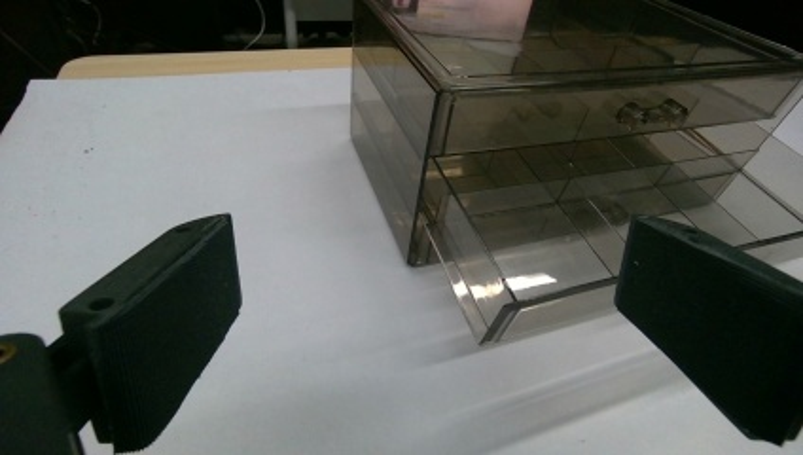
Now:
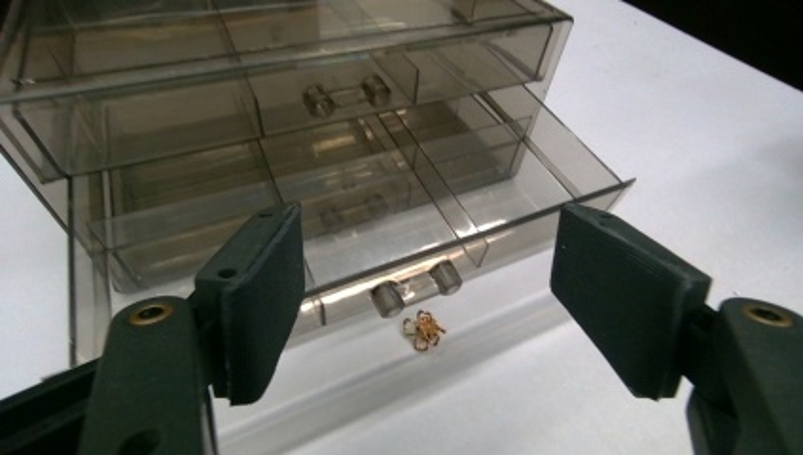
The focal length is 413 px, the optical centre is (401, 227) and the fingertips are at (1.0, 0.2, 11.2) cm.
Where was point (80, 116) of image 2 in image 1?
[485, 107]
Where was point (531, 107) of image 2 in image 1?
[759, 141]
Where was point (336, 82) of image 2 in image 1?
[646, 102]
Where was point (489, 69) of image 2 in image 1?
[731, 106]
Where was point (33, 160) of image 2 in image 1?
[436, 138]
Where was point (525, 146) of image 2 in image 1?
[742, 177]
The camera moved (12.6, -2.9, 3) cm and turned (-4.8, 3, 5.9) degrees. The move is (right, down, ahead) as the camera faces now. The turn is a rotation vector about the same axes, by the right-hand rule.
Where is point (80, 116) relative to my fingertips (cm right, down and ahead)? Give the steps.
In image 1: (485, 107)
Lens distortion: small
With the camera's turn undone = (485, 107) rotated by (4.8, -3, -5.9) degrees = (450, 63)
Disparity in x = 450 - 80 = 370 px
Pixels from centre = 450 - 401 = 49 px
Depth = (focal length * move right - pixels from centre * move ahead) / disparity = (413 * 12.6 - 49 * 3) / 370 = (5203.8 - 147) / 370 = 5056.8 / 370 = 13.7 cm
Right of the camera = (x - centre x) * depth / focal length = (80 - 401) * 13.7 / 413 = -10.6 cm
Down from the camera = (y - centre y) * depth / focal length = (116 - 227) * 13.7 / 413 = -3.7 cm
From the fingertips = (right, down, depth) - fingertips = (-10.6, -3.7, 13.7) - (1.0, 0.2, 11.2) = (-11.6, -3.9, 2.5) cm
Would the fingertips close on that exact spot? no
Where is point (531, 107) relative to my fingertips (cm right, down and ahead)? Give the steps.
In image 1: (759, 141)
Lens distortion: small
With the camera's turn undone = (759, 141) rotated by (4.8, -3, -5.9) degrees = (719, 74)
Disparity in x = 719 - 531 = 188 px
Pixels from centre = 719 - 401 = 318 px
Depth = (focal length * move right - pixels from centre * move ahead) / disparity = (413 * 12.6 - 318 * 3) / 188 = (5203.8 - 954) / 188 = 4249.8 / 188 = 22.6 cm
Right of the camera = (x - centre x) * depth / focal length = (531 - 401) * 22.6 / 413 = 7.1 cm
Down from the camera = (y - centre y) * depth / focal length = (107 - 227) * 22.6 / 413 = -6.6 cm
From the fingertips = (right, down, depth) - fingertips = (7.1, -6.6, 22.6) - (1.0, 0.2, 11.2) = (6.1, -6.8, 11.4) cm
Would the fingertips close on that exact spot? no
